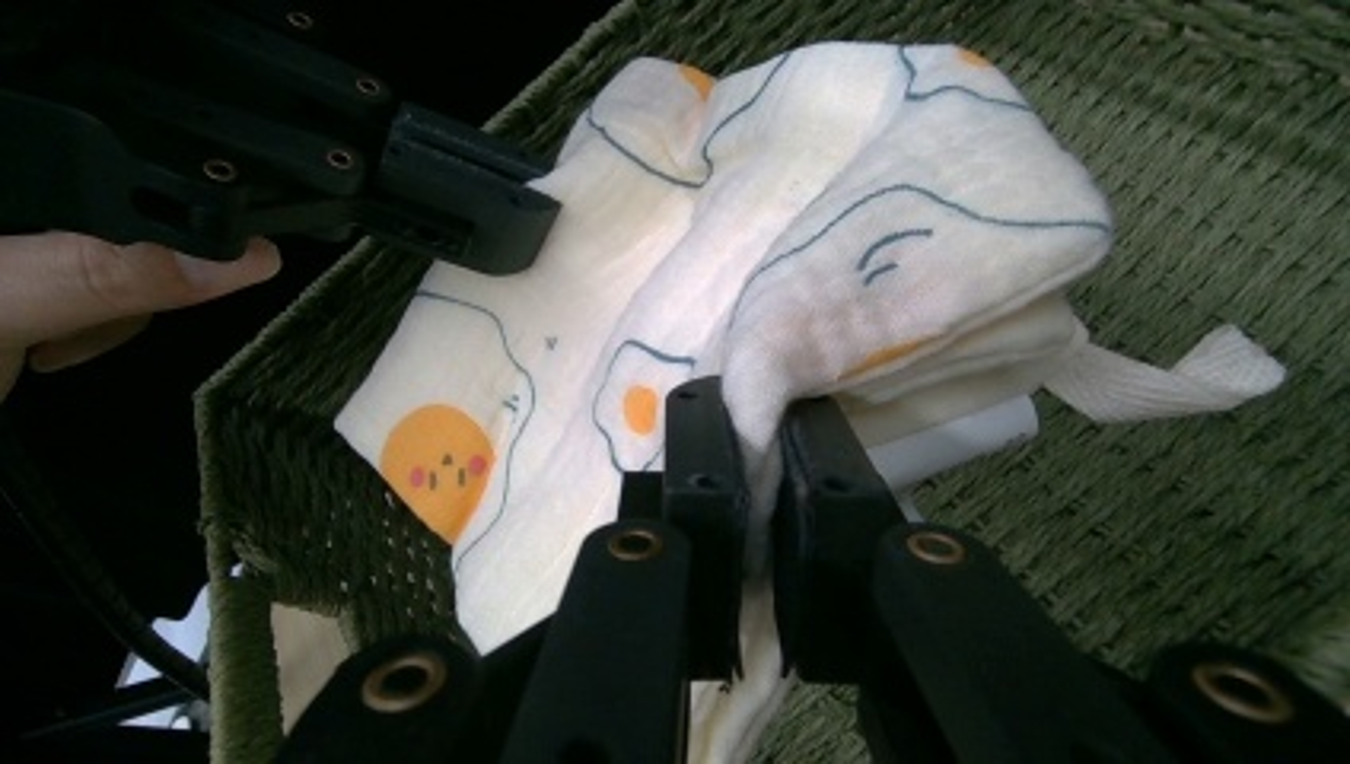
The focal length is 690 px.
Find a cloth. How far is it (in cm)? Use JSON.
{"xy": [832, 230], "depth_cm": 10.9}
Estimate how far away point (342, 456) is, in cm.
29.8
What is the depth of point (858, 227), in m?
0.106
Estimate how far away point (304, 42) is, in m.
0.157
